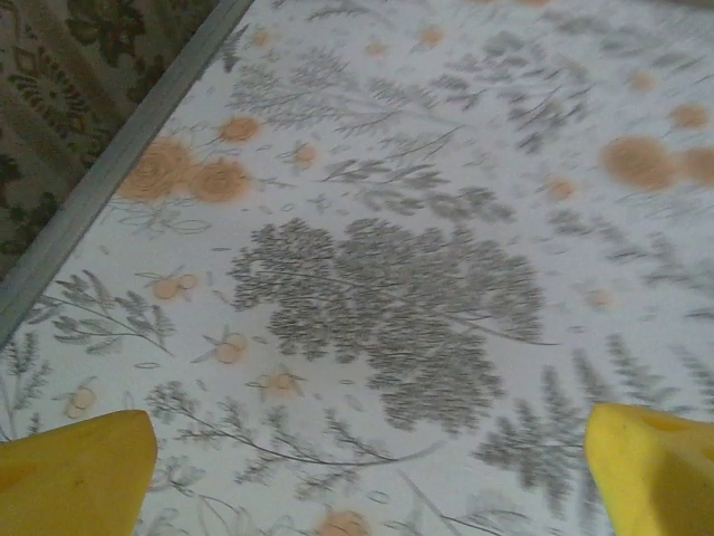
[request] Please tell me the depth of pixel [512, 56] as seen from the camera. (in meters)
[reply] 0.290 meters
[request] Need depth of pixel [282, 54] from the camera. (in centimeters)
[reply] 29.1 centimeters
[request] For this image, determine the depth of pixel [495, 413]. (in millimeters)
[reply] 192 millimeters
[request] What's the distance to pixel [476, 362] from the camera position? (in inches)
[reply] 8.0 inches
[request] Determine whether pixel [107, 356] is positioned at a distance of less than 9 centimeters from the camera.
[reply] No
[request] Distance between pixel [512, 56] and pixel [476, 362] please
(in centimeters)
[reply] 21.1 centimeters
